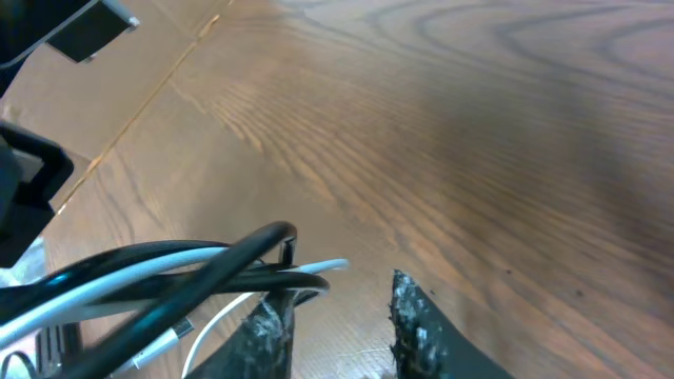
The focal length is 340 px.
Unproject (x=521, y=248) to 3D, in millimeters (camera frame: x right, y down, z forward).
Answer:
(139, 45, 251)

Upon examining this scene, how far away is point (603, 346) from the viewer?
0.203 m

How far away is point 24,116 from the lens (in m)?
0.703

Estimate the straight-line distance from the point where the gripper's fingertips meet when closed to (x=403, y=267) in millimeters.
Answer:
209

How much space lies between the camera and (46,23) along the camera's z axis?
9.1cm

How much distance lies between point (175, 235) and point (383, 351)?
359 mm

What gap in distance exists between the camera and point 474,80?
0.345 meters

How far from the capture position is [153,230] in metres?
0.538

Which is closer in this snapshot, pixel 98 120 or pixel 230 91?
pixel 230 91

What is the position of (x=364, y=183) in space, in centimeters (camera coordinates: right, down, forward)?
(3.2, -0.4, 35.7)

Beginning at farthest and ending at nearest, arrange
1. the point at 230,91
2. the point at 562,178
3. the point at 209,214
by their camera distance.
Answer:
the point at 230,91 → the point at 209,214 → the point at 562,178

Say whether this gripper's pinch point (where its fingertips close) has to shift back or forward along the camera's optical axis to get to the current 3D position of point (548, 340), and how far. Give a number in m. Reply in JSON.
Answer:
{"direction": "forward", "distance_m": 0.124}

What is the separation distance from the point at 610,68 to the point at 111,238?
723 mm

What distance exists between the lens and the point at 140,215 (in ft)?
1.903

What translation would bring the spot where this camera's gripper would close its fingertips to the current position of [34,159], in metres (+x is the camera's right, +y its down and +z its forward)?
(-0.106, -0.045, 0.025)

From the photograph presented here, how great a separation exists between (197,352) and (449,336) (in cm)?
37.6

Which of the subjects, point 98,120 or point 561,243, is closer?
point 561,243

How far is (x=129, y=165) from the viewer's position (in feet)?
2.312

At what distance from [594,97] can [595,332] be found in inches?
7.16

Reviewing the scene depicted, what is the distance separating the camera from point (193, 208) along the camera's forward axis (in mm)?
505

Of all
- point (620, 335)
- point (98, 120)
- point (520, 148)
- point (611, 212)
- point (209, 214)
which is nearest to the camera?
point (620, 335)

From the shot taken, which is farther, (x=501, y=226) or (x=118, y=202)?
(x=118, y=202)

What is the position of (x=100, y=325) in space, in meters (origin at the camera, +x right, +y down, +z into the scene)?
(-0.339, 0.201, 0.492)

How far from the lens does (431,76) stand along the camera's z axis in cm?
37.8

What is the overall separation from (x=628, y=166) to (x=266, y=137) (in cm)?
39.8

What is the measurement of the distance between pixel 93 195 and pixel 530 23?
2.748 ft

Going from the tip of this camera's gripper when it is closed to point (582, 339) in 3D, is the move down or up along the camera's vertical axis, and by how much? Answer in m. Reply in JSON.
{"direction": "down", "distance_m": 0.059}
